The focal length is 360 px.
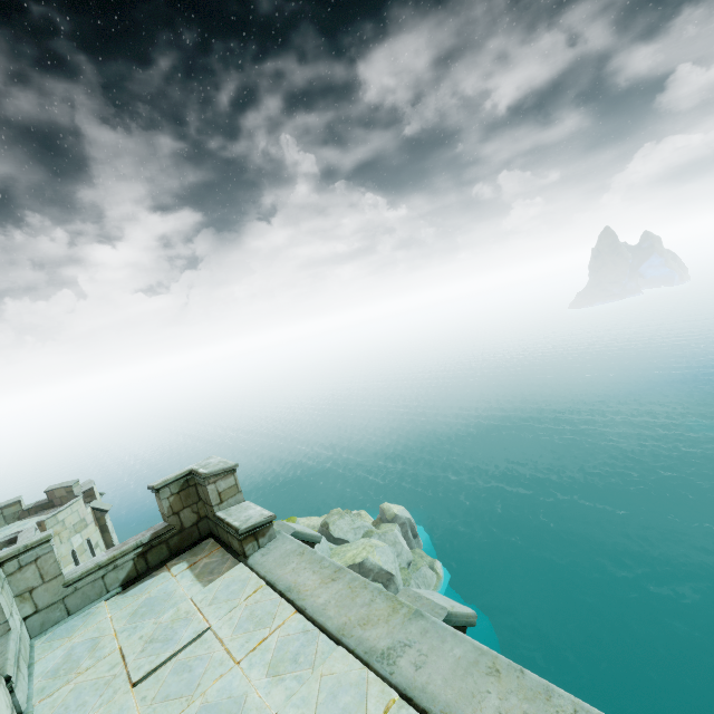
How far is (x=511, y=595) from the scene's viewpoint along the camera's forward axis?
128 feet

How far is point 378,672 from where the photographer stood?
11.5 feet

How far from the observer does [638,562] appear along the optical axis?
1626 inches

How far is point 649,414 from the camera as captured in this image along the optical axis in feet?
201

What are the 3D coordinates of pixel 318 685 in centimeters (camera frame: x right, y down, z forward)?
(-38, 326, 354)

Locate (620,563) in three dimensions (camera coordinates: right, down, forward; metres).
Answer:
(30.16, 23.66, 40.81)

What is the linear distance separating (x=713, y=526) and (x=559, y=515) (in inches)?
683

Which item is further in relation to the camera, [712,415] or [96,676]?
[712,415]

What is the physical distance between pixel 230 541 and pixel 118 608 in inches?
70.0

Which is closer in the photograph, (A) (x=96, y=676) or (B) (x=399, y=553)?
(A) (x=96, y=676)

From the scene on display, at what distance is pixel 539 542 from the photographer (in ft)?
137

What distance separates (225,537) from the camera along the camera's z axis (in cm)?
637

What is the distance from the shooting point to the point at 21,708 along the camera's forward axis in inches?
159

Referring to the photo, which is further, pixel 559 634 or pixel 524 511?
pixel 524 511

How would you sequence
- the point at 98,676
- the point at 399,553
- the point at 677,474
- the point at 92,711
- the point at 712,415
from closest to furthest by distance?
the point at 92,711 → the point at 98,676 → the point at 399,553 → the point at 677,474 → the point at 712,415

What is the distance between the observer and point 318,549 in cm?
2509

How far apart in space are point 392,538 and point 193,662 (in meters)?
29.0

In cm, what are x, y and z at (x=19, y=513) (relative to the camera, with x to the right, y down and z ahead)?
(-2356, 1094, 2492)

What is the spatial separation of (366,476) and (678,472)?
48.2 metres

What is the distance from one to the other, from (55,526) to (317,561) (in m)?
22.6

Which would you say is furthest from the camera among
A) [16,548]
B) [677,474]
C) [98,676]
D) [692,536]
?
[677,474]

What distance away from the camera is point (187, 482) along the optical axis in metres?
6.82

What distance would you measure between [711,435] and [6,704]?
7095 centimetres
